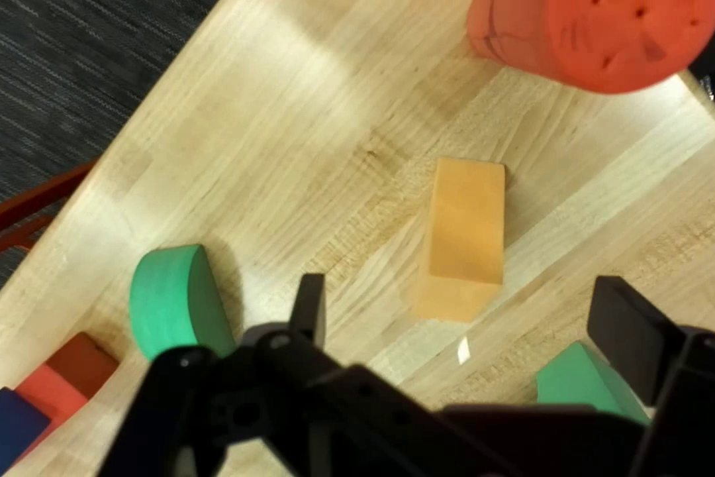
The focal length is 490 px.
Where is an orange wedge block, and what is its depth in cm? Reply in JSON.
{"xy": [467, 226], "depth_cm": 25.3}
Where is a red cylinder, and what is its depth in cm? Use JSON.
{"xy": [542, 40], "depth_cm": 11.3}
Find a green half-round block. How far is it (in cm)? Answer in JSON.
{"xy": [168, 299], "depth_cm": 27.6}
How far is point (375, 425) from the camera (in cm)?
8.1
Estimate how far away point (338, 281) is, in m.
0.31
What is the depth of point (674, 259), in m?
0.29
